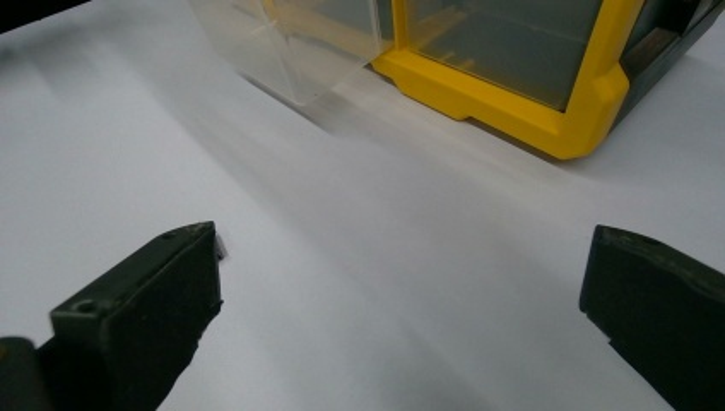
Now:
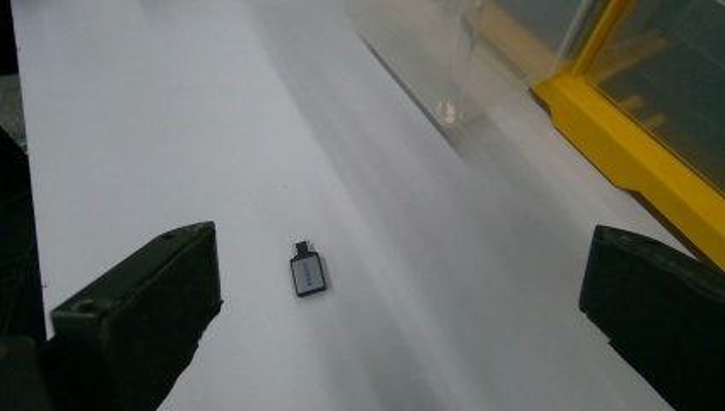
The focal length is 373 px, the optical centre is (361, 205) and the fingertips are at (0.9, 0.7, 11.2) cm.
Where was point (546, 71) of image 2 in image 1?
[373, 49]
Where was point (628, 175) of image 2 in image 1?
[459, 106]
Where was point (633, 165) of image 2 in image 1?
[459, 96]
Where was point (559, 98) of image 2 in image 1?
[394, 68]
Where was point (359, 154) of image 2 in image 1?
[244, 152]
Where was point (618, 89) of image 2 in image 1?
[435, 50]
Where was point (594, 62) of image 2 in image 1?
[407, 35]
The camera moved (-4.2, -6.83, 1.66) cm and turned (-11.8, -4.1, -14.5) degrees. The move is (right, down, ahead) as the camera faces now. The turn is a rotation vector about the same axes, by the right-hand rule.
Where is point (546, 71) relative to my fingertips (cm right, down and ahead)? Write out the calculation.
Match in image 1: (373, 49)
Lens distortion: small
Without the rotation = (373, 49) rotated by (11.8, 4.1, 14.5) degrees = (457, -39)
Parallax in y = -39 - 71 = -110 px
Pixels from centre = -39 - 205 = -244 px
Depth = (focal length · move down - pixels from centre · move ahead) / parallax = (373 · (-6.83) - (-244) · 1.66) / (-110) = (-2547.59 - (-405.04)) / (-110) = -2142.55 / (-110) = 19.5 cm
Right of the camera = (x - centre x) · depth / focal length = (546 - 361) · 19.5 / 373 = 9.7 cm
Down from the camera = (y - centre y) · depth / focal length = (71 - 205) · 19.5 / 373 = -7.0 cm
From the fingertips = (right, down, depth) - fingertips = (9.7, -7.0, 19.5) - (0.9, 0.7, 11.2) = (8.8, -7.7, 8.3) cm
Between the fingers? no
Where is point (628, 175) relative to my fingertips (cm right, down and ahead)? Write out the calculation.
Match in image 1: (459, 106)
Lens distortion: small
Without the rotation = (459, 106) rotated by (11.8, 4.1, 14.5) degrees = (531, 50)
Parallax in y = 50 - 175 = -125 px
Pixels from centre = 50 - 205 = -155 px
Depth = (focal length · move down - pixels from centre · move ahead) / parallax = (373 · (-6.83) - (-155) · 1.66) / (-125) = (-2547.59 - (-257.3)) / (-125) = -2290.29 / (-125) = 18.3 cm
Right of the camera = (x - centre x) · depth / focal length = (628 - 361) · 18.3 / 373 = 13.1 cm
Down from the camera = (y - centre y) · depth / focal length = (175 - 205) · 18.3 / 373 = -1.5 cm
From the fingertips = (right, down, depth) - fingertips = (13.1, -1.5, 18.3) - (0.9, 0.7, 11.2) = (12.2, -2.2, 7.1) cm
Between the fingers? no
